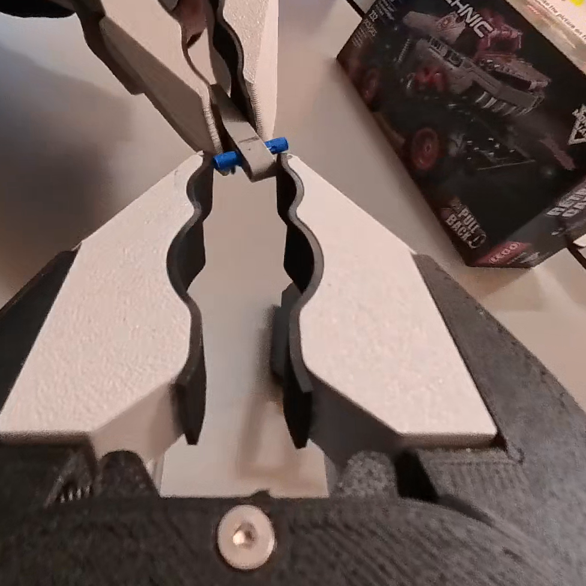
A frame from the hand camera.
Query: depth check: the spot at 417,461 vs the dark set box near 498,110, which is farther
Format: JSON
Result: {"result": "dark set box near 498,110"}
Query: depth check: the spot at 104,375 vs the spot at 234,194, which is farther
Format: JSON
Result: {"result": "spot at 234,194"}
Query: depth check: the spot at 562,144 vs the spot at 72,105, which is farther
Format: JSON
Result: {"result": "spot at 562,144"}
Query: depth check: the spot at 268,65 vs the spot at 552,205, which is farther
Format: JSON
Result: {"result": "spot at 552,205"}
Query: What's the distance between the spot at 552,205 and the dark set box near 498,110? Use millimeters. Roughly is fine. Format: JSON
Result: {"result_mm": 78}
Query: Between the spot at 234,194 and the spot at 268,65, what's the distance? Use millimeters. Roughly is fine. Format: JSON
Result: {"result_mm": 141}
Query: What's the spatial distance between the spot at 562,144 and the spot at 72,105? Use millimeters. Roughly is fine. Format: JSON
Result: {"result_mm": 307}
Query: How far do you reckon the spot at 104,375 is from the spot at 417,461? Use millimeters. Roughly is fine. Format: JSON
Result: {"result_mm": 44}
